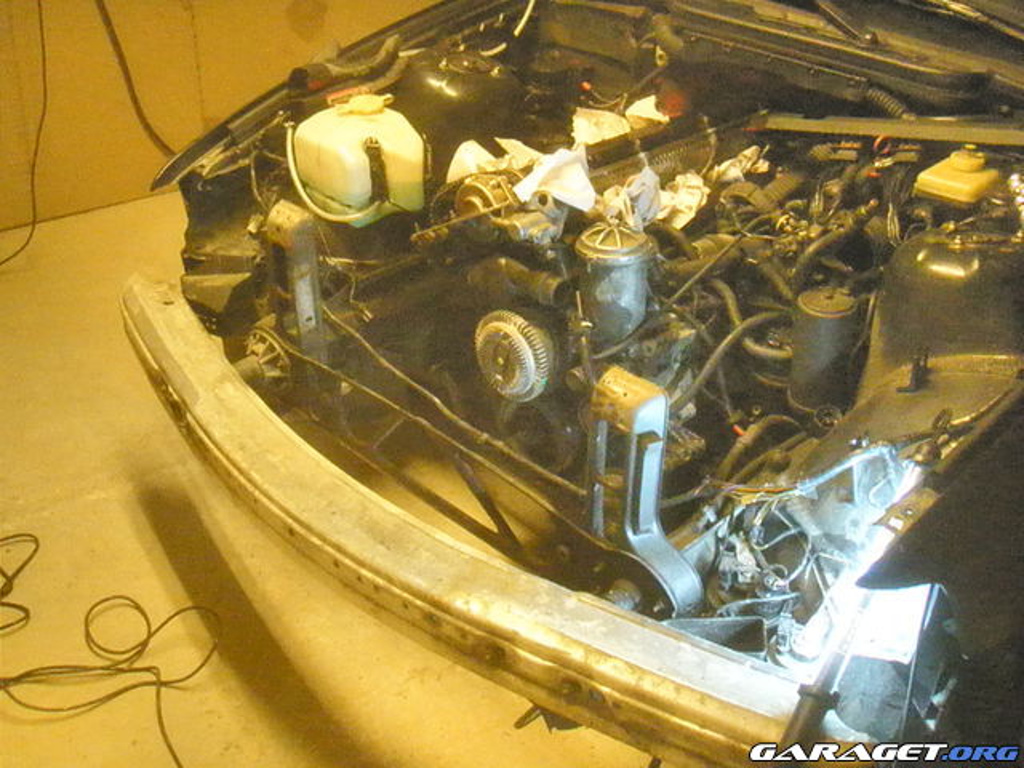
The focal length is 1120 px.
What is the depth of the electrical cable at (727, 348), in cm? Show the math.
Opposite edges: (670, 406), (774, 310)
Actual span ≈ 24.2 cm
Apparent span = sqrt((774 - 670)^2 + (406 - 310)^2) = 142 px
Distance from the camera = focal length * actual span / apparent span = 1120 * 24.2 / 142 = 190.9 cm
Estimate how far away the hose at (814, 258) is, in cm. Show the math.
Opposite edges: (849, 226), (792, 285)
Actual span ≈ 15.0 cm
Apparent span = sqrt((849 - 792)^2 + (285 - 226)^2) = 82 px
Distance from the camera = focal length * actual span / apparent span = 1120 * 15.0 / 82 = 204.9 cm
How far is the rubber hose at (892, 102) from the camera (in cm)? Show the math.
Opposite edges: (868, 87), (913, 118)
Actual span ≈ 11.8 cm
Apparent span = sqrt((913 - 868)^2 + (118 - 87)^2) = 55 px
Distance from the camera = focal length * actual span / apparent span = 1120 * 11.8 / 55 = 240.3 cm
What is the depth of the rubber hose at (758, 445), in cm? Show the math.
Opposite edges: (715, 478), (798, 421)
Actual span ≈ 17.0 cm
Apparent span = sqrt((798 - 715)^2 + (478 - 421)^2) = 101 px
Distance from the camera = focal length * actual span / apparent span = 1120 * 17.0 / 101 = 188.5 cm
